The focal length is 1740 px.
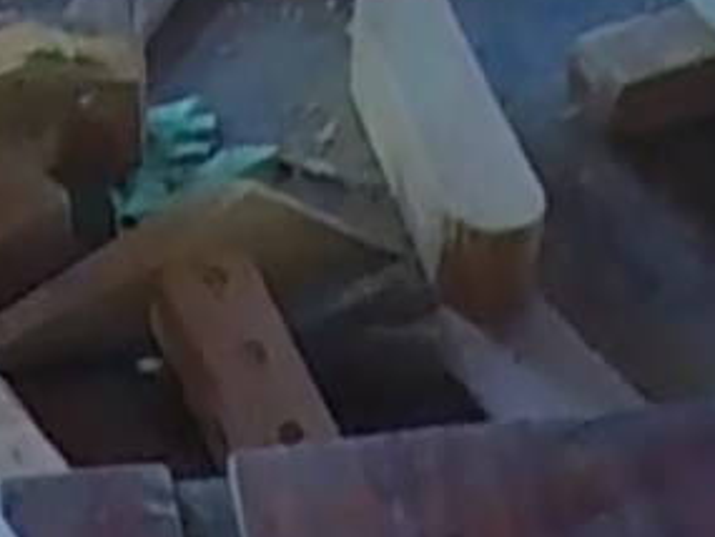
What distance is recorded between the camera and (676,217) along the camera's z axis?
0.895 meters

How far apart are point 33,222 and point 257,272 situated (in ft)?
0.434

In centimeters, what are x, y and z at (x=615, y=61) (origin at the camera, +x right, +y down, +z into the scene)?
(13.3, -10.7, 90.8)

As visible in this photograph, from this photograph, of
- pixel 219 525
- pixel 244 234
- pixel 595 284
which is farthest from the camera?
pixel 595 284

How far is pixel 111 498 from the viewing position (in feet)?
1.727

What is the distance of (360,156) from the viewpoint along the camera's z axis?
92.8 cm

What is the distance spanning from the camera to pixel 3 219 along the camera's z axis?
820 millimetres

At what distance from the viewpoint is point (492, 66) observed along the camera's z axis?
0.993m

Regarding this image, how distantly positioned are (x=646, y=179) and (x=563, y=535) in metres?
0.427

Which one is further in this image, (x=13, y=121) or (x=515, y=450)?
(x=13, y=121)

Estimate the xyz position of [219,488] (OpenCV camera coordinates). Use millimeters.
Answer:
(-43, 68, 539)

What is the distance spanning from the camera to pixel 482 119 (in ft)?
2.746

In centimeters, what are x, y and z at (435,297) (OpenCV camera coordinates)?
(3.6, 1.3, 81.4)

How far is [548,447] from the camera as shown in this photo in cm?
55.5

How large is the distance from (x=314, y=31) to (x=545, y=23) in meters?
0.136

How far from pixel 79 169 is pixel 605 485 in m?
0.412

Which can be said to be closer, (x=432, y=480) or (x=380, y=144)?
(x=432, y=480)

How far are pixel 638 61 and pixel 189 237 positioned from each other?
0.290 m

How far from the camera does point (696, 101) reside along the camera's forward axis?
916 mm

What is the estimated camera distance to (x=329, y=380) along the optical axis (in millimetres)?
812

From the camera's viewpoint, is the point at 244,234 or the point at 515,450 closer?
the point at 515,450

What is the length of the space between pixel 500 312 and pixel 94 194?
0.225 meters

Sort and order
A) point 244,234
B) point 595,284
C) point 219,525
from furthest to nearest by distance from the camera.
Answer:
point 595,284
point 244,234
point 219,525
